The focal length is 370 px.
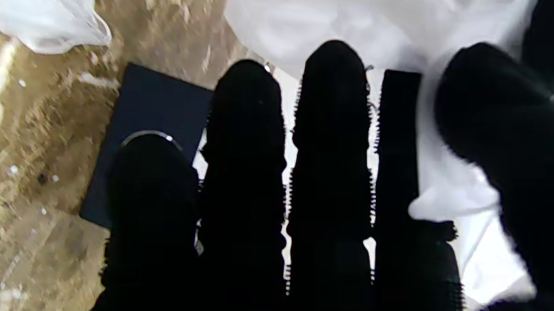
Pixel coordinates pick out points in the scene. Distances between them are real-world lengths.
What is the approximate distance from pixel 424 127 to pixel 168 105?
231 millimetres

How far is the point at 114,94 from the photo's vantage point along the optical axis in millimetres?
294

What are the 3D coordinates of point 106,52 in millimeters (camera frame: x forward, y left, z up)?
(272, 116, 72)

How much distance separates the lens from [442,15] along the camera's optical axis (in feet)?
0.298

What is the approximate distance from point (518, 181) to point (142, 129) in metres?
0.273

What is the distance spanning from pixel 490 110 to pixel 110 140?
0.284 m

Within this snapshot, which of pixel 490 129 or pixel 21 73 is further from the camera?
pixel 21 73

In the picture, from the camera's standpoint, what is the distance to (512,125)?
0.064 meters

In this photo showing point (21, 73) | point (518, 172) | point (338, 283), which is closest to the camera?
point (518, 172)

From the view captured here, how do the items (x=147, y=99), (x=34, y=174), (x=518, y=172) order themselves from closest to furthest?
(x=518, y=172) → (x=34, y=174) → (x=147, y=99)

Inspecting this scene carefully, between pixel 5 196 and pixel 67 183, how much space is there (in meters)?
0.045

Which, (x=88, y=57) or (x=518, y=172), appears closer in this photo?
(x=518, y=172)

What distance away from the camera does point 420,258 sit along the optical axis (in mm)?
91

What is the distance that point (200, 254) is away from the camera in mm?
88

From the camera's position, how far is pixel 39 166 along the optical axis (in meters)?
0.254

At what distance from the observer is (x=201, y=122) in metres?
0.281

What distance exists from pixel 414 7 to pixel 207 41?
34.0 cm

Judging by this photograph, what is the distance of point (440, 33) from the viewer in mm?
91

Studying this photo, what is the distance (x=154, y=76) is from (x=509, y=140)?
0.888 feet

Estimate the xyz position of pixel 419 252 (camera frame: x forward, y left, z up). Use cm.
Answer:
(9.1, -3.6, -2.5)

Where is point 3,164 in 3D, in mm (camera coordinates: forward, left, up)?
(230, 152, -5)

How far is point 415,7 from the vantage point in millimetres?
92

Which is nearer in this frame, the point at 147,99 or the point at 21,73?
the point at 21,73
